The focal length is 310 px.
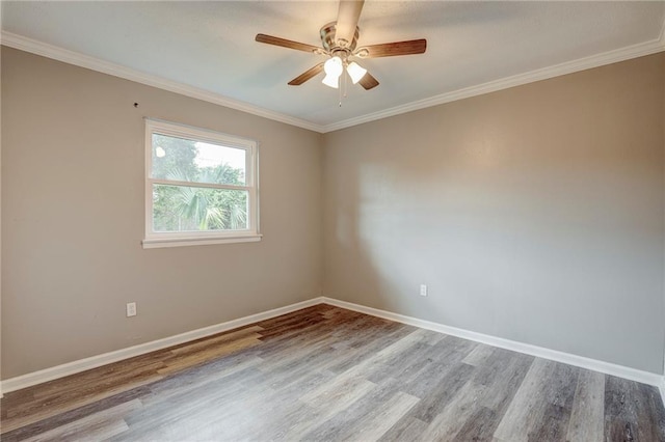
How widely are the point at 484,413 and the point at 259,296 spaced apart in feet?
8.54

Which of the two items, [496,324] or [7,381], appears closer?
[7,381]

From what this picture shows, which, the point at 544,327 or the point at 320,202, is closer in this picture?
the point at 544,327

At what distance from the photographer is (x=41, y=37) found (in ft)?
7.34

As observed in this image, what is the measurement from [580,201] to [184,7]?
3.31 m

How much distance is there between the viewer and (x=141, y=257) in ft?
9.36

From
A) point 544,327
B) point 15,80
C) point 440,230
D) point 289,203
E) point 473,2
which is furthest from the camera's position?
point 289,203

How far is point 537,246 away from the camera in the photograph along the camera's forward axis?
282 cm

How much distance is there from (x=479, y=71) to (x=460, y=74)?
6.1 inches

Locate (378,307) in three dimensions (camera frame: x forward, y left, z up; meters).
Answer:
(3.95, -0.59, -1.10)

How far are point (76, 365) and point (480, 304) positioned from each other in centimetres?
363

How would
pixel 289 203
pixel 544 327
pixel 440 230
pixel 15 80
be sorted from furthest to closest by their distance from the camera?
pixel 289 203, pixel 440 230, pixel 544 327, pixel 15 80

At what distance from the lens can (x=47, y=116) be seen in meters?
2.38

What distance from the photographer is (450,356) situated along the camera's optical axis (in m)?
2.81

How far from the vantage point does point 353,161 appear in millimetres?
4203

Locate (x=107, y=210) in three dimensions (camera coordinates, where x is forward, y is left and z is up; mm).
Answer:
(2658, 1923, 93)

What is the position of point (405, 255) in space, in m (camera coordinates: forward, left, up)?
(3.70, -0.87, -0.41)

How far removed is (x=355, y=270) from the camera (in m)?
4.20

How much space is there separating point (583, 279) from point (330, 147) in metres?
3.22

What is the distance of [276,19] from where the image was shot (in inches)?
80.7

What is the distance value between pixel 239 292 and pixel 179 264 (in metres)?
0.77

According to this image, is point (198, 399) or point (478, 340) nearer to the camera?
point (198, 399)

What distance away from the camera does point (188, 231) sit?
3186 mm
